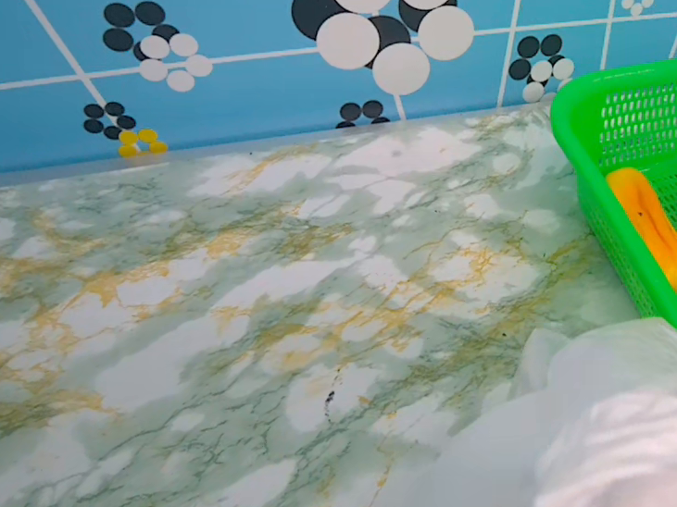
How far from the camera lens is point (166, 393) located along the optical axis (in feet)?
1.569

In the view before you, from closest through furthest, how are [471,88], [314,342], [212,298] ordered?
[314,342] → [212,298] → [471,88]

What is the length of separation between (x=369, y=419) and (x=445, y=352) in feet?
0.217

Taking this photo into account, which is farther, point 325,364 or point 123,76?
point 123,76

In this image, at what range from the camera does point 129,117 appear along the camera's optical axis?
2.087ft

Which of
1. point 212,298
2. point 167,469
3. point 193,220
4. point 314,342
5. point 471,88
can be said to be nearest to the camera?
point 167,469

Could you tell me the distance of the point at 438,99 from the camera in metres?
0.643

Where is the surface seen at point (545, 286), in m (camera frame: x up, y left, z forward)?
(-0.027, -0.163, 0.479)

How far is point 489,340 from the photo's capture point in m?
0.459

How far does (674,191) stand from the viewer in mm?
513

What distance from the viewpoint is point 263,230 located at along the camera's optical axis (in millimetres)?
557

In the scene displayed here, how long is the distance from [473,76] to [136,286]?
342 millimetres

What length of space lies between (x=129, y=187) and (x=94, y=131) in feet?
0.237

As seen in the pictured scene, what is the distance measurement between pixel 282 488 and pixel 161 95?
13.79 inches

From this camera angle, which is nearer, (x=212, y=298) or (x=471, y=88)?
(x=212, y=298)

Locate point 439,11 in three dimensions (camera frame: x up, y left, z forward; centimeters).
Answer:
(21.4, -9.2, 57.5)

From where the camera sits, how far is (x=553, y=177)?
552 millimetres

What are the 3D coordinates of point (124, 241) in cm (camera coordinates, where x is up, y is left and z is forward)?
(1.3, 15.1, 56.6)

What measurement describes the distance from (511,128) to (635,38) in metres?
0.177

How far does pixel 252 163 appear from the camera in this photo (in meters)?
0.608

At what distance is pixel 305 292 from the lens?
50.9 centimetres

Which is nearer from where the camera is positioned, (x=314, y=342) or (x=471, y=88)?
(x=314, y=342)

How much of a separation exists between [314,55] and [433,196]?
0.170m
